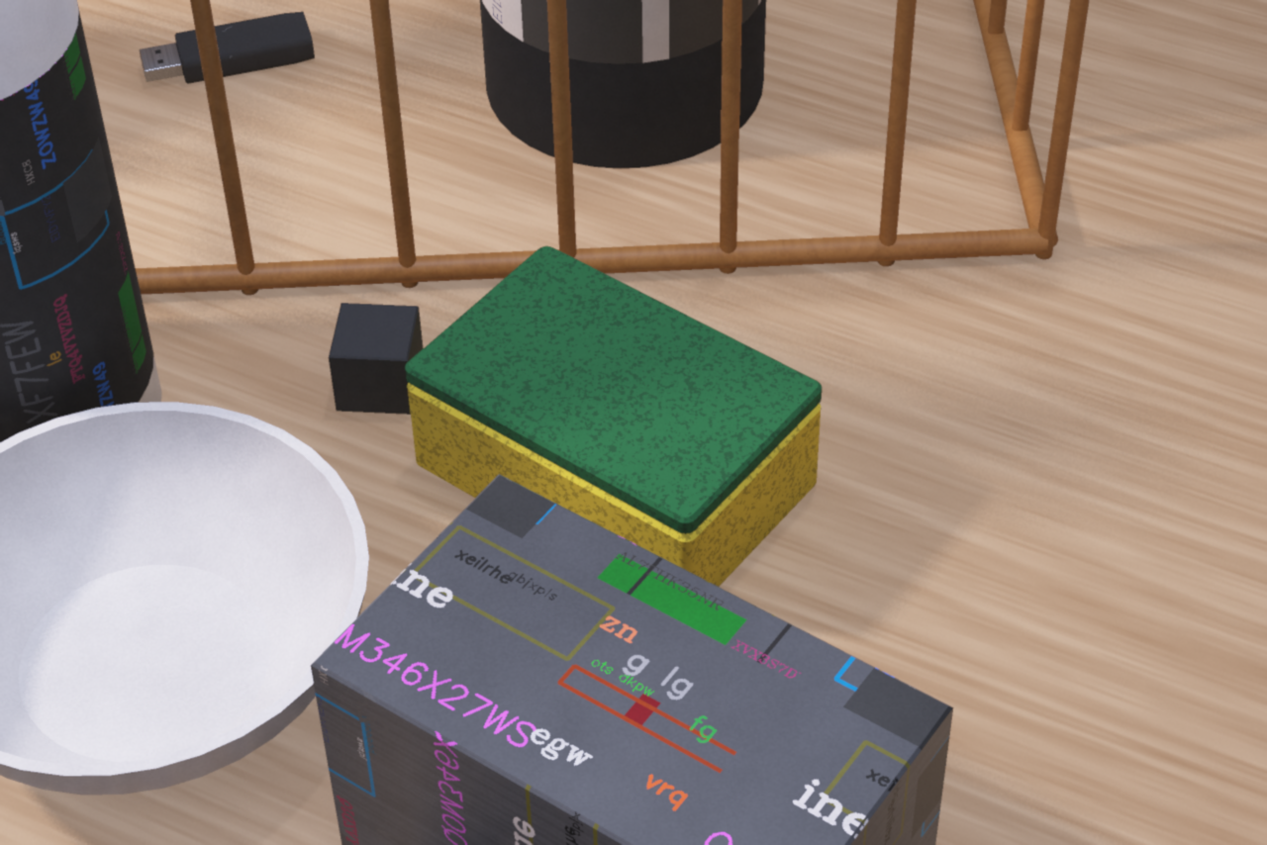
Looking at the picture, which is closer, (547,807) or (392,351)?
(547,807)

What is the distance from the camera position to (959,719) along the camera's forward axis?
0.599 m

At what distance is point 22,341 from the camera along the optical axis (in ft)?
2.013

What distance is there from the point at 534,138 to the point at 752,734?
292mm

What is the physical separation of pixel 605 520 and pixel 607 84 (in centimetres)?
16.4

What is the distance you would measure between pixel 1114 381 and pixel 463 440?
0.601 ft

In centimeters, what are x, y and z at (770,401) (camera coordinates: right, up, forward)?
(3.5, 0.5, 62.2)

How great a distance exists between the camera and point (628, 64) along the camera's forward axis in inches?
28.22

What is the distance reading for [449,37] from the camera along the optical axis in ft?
2.599

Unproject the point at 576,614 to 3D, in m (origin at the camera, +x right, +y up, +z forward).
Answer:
(-0.012, -0.042, 0.529)

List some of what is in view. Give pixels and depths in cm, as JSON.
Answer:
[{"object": "bowl", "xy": [163, 593], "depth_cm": 62.6}, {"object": "block", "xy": [373, 356], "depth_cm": 65.9}]

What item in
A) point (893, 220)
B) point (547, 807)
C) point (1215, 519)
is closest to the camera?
point (547, 807)

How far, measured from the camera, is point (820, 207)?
0.732m

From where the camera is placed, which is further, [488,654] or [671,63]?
[671,63]

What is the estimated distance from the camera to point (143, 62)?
0.773m

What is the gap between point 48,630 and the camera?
2.026ft

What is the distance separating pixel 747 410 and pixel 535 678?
0.419ft

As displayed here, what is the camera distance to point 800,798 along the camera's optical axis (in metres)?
0.495
